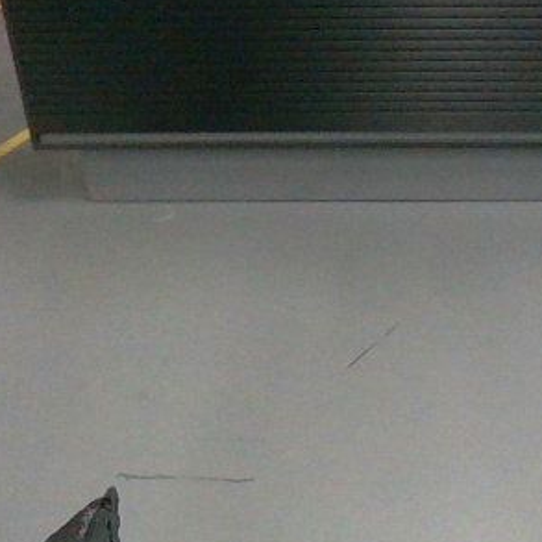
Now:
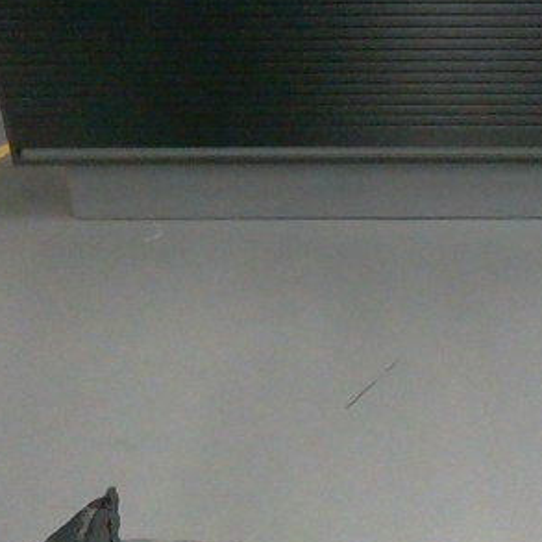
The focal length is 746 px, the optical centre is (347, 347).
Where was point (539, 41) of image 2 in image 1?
[531, 31]
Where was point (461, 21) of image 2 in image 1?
[458, 12]
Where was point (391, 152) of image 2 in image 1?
[391, 138]
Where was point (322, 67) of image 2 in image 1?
[326, 56]
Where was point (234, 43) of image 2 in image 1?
[242, 33]
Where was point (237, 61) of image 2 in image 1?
[246, 51]
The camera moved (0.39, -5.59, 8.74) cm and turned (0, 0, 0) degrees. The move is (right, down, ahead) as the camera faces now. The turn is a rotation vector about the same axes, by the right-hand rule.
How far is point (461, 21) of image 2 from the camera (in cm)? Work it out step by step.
Match in image 1: (458, 12)
Lens distortion: small
Corrected for the turn = (458, 12) rotated by (0, 0, 0) degrees = (458, 12)
Parallax in y = 12 - 21 = -9 px, too small to triangulate
Estimated depth ~ 151.6 cm
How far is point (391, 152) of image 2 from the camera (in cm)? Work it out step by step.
Match in image 1: (391, 138)
Lens distortion: small
Corrected for the turn = (391, 138) rotated by (0, 0, 0) degrees = (391, 138)
Parallax in y = 138 - 152 = -14 px
Pixels from centre = 138 - 347 = -209 px
Depth = (focal length * move down - pixels from centre * move ahead) / parallax = (746 * (-5.59) - (-209) * 8.74) / (-14) = (-4170.14 - (-1826.66)) / (-14) = -2343.48 / (-14) = 167.4 cm
